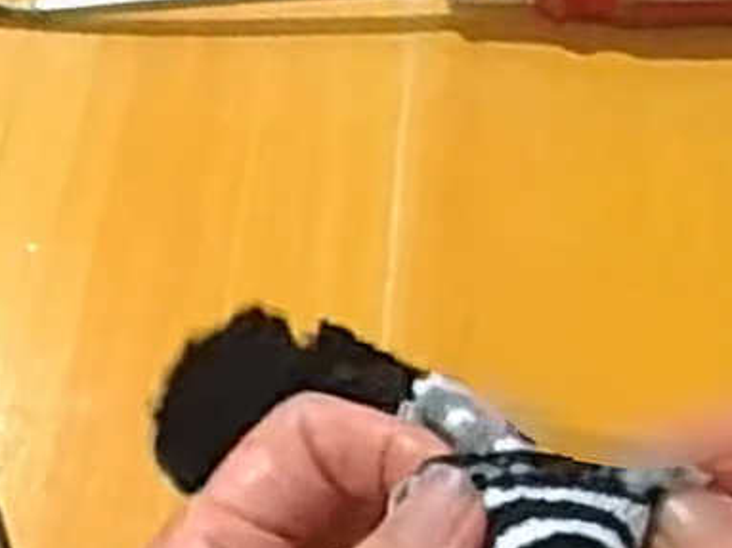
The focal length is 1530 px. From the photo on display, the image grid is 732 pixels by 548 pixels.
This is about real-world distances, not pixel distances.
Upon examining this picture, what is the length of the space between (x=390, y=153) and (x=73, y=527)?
13.1cm

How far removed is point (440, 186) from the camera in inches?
15.97

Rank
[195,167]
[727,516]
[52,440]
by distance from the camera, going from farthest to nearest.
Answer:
[195,167] > [52,440] > [727,516]

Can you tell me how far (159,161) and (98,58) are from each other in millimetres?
39

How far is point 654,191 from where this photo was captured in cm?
40.9

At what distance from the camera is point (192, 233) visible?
39.7 cm

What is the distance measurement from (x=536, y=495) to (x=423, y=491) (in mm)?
21

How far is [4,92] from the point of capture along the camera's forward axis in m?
0.418

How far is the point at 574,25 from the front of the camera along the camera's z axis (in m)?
0.426

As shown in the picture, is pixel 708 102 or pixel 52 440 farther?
pixel 708 102

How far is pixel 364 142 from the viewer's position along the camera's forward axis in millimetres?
413

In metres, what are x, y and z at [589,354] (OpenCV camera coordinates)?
(0.055, 0.020, 0.379)

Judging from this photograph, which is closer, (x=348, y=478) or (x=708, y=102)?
(x=348, y=478)

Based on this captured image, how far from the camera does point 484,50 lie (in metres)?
0.428

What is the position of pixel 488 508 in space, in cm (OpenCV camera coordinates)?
(2.2, 4.3, 27.9)

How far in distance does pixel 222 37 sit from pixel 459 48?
0.219 ft

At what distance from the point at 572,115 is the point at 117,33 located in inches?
5.08

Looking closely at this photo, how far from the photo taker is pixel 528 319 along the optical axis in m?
0.384

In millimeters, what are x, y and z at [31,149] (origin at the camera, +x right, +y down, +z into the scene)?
(-90, -34, 410)

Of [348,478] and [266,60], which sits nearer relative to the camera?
[348,478]

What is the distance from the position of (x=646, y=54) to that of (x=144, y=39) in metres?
0.141

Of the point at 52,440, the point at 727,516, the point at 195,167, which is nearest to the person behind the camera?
the point at 727,516

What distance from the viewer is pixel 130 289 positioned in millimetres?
387
